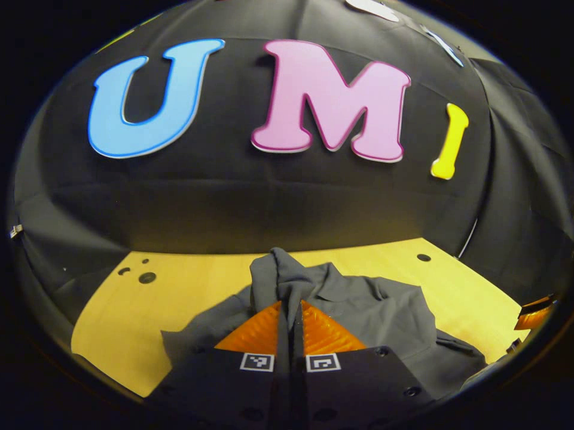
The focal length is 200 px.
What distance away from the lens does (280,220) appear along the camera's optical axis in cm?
45.6

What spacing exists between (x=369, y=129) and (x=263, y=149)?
0.238m

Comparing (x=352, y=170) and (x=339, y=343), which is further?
(x=352, y=170)

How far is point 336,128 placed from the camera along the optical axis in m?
0.349

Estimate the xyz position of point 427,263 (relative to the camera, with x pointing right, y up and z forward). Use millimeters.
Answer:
(463, -177, 487)

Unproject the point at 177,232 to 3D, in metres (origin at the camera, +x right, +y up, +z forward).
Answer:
(-0.273, -0.047, 0.422)

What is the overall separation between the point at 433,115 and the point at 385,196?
33.4 centimetres

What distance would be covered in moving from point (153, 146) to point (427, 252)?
2.857 feet

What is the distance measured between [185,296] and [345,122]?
0.551 metres

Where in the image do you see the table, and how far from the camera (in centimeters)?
(197,286), 38.4 centimeters

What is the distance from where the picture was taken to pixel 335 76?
0.948ft

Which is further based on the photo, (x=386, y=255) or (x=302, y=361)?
(x=386, y=255)

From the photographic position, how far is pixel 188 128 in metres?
0.298

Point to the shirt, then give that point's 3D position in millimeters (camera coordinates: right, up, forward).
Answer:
(382, 310), at (196, -222, 310)

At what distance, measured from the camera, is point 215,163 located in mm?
350

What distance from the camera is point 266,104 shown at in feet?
1.012

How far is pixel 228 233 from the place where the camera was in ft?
1.487

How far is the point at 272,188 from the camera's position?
405 mm

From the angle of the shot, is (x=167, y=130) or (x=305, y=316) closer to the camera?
(x=305, y=316)
